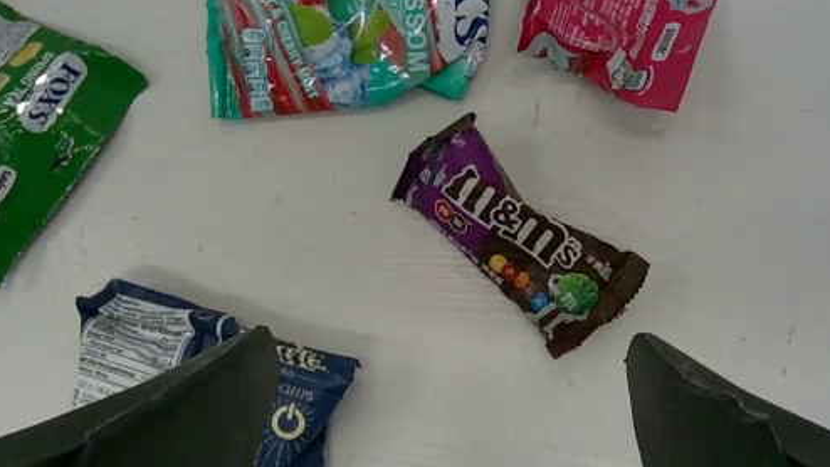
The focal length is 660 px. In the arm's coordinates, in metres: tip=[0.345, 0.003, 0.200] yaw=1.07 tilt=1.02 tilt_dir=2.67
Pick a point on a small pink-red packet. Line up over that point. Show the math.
Small pink-red packet: pixel (617, 27)
Where the gripper would land: (482, 355)
Offset right in the picture ~ 0.066 m
Offset up in the picture ~ 0.157 m
Picture right, in the arm's axes = (cos(yaw), sin(yaw)) = (cos(1.07), sin(1.07)) = (0.480, 0.877)
Picture up, in the arm's axes = (-sin(yaw), cos(yaw)) = (-0.877, 0.480)
Move = offset right * picture right + offset up * picture up = 0.066 * (0.480, 0.877) + 0.157 * (-0.877, 0.480) = (-0.106, 0.133) m
Goal = tip + move = (0.345, 0.003) + (-0.106, 0.133) = (0.239, 0.136) m
Length of the move = sqrt((-0.106)**2 + 0.133**2) = 0.170 m
Already lined up (within 0.02 m)? 0.170 >= 0.02, so no
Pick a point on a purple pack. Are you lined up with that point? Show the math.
Purple pack: pixel (521, 234)
Where the gripper would land: (482, 355)
Offset right in the picture ~ 0.019 m
Offset up in the picture ~ 0.056 m
Picture right, in the arm's axes = (cos(yaw), sin(yaw)) = (cos(1.07), sin(1.07)) = (0.480, 0.877)
Picture up, in the arm's axes = (-sin(yaw), cos(yaw)) = (-0.877, 0.480)
Move = offset right * picture right + offset up * picture up = 0.019 * (0.480, 0.877) + 0.056 * (-0.877, 0.480) = (-0.040, 0.044) m
Goal = tip + move = (0.345, 0.003) + (-0.040, 0.044) = (0.305, 0.047) m
Length of the move = sqrt((-0.040)**2 + 0.044**2) = 0.059 m
Lined up (within 0.02 m)? 0.059 >= 0.02, so no
